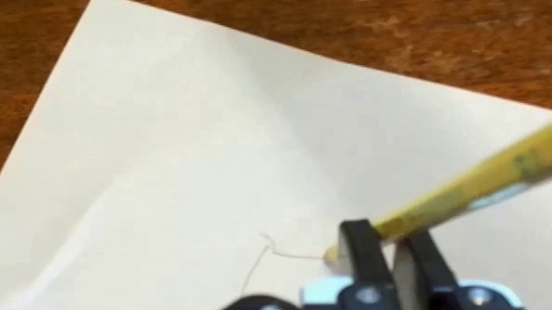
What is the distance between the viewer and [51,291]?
23.7cm

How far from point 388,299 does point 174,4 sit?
190mm

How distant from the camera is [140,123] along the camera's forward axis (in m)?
0.26

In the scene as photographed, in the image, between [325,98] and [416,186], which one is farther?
[325,98]

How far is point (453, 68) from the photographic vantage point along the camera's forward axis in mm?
247

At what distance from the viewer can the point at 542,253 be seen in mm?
214

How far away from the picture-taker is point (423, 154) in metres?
0.23

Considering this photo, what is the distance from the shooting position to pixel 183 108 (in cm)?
26.0

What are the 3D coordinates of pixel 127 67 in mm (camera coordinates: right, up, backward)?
(-59, 35, -272)

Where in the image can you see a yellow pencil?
[550, 150]

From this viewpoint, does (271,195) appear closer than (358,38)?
Yes

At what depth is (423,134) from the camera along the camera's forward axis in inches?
9.39

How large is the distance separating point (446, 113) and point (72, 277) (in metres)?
0.14

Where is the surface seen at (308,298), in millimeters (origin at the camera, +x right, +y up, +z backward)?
(6, -29, -137)

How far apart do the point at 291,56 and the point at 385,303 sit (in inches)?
6.00

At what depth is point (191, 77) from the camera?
10.42 inches

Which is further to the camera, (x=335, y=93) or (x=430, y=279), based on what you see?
(x=335, y=93)

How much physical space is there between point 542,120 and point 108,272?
0.16 m
